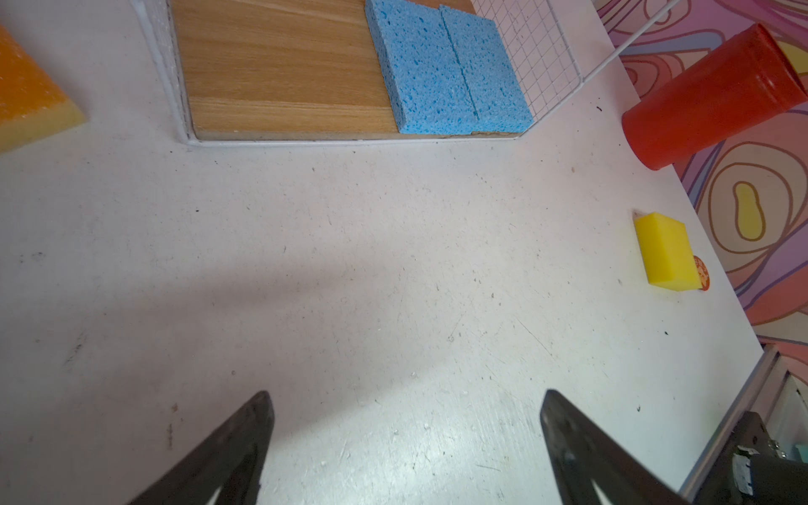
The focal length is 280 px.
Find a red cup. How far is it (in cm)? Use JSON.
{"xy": [742, 85], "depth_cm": 34.3}
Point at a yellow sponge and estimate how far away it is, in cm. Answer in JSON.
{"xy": [671, 272], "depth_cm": 33.6}
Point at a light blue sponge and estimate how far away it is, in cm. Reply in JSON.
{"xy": [430, 99], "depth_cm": 23.1}
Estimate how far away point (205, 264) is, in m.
0.15
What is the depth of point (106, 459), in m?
0.12
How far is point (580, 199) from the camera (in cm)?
33.9
